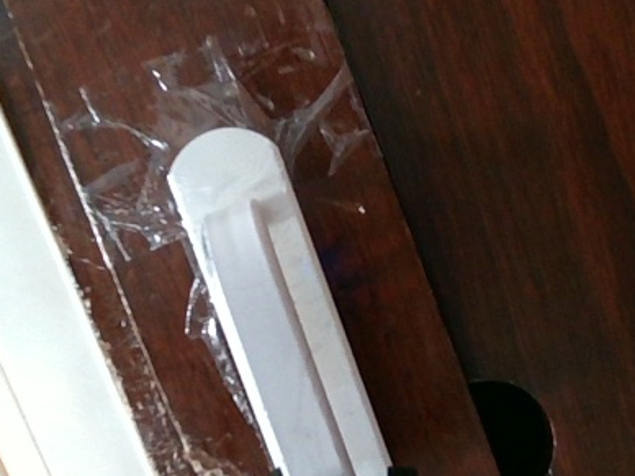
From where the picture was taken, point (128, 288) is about 18 cm away.
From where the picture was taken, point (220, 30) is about 18 cm away.
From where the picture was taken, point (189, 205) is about 16 cm away.
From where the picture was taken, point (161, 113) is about 18 cm away.
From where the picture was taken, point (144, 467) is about 19 cm away.
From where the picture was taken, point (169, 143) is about 18 cm away.
